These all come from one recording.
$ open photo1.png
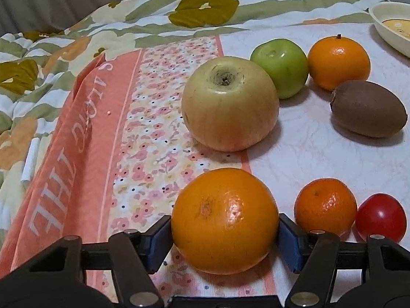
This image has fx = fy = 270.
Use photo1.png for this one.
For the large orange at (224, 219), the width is 5.4 centimeters.
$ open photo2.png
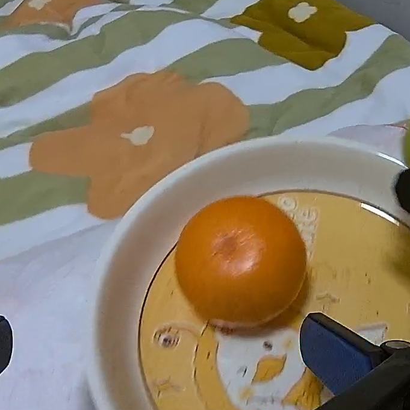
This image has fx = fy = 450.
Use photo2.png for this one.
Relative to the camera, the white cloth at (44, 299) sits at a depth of 23.9 centimeters.
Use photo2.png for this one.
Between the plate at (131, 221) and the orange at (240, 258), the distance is 6.2 centimeters.
